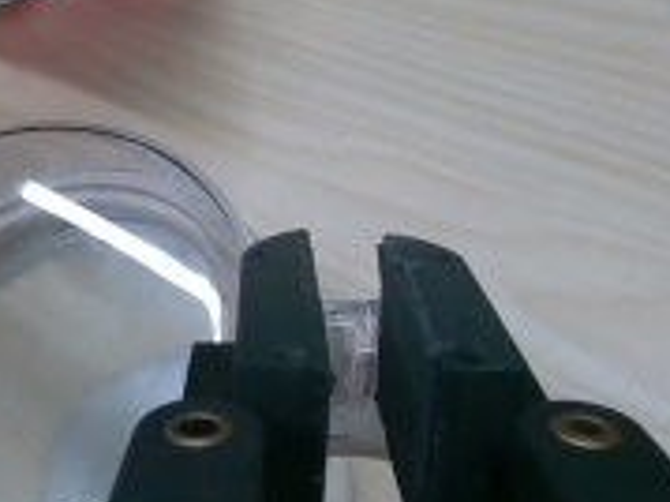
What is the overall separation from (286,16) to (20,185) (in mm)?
178

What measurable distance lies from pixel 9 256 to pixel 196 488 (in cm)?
9.7

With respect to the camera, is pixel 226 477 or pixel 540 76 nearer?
pixel 226 477

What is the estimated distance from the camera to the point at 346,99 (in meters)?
0.28

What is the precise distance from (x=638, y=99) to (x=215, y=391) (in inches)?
8.48

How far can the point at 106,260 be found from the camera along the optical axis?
14.7 cm

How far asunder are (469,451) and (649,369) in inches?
5.94

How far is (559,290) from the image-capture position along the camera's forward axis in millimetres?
227

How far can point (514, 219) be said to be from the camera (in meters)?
0.24

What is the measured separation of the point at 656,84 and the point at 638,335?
88mm

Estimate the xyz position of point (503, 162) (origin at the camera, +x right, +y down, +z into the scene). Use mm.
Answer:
(51, -27, 252)

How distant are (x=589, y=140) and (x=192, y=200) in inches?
6.04

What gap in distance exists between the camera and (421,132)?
0.26 metres

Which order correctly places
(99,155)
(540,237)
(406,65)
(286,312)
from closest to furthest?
1. (286,312)
2. (99,155)
3. (540,237)
4. (406,65)

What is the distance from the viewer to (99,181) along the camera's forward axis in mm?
145

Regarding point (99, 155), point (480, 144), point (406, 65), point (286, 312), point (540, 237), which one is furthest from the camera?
point (406, 65)

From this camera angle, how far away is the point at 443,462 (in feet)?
0.26

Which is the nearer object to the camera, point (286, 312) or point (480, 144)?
point (286, 312)

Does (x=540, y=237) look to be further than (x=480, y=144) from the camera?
No

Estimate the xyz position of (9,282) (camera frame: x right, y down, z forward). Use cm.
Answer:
(-6.0, 0.6, 14.5)

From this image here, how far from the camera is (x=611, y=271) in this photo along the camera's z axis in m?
0.23

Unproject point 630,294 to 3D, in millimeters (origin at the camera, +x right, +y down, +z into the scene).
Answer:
(79, 11, 224)

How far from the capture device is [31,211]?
0.14m
